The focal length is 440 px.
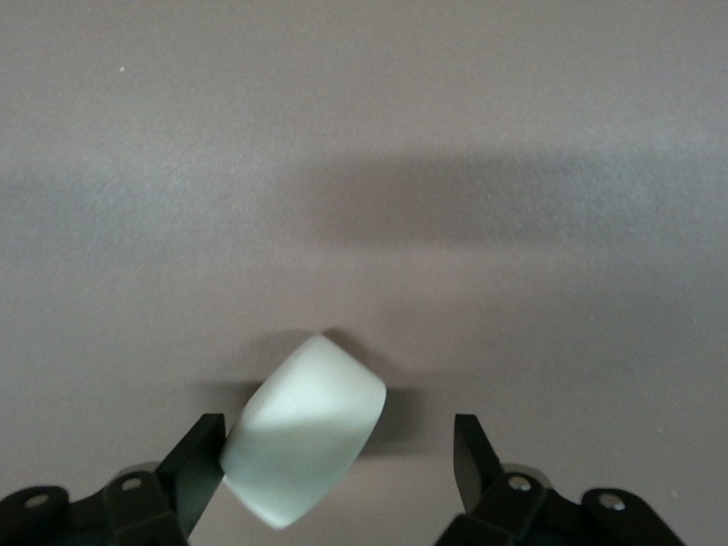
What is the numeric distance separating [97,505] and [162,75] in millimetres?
130

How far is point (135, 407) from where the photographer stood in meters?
0.166

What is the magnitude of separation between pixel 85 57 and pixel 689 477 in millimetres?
273

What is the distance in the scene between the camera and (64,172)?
152mm

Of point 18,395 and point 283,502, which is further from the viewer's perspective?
point 18,395

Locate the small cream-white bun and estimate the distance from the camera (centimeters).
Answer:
(304, 428), 13.7 centimeters

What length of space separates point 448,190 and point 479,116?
27mm

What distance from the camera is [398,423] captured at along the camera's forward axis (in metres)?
0.170

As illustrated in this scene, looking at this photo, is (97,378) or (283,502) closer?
(283,502)

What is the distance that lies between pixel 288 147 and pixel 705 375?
17.9cm

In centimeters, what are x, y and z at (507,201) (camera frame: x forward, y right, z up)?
(15.6, 5.0, 2.7)

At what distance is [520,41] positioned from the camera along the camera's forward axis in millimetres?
148

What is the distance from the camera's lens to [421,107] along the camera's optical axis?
151 mm

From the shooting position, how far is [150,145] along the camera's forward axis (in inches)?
5.93

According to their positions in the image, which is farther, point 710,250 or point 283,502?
point 710,250

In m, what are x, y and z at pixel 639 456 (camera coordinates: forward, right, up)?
(0.174, 0.108, -0.071)

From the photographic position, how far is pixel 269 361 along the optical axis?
164mm

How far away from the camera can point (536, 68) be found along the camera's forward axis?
0.149 m
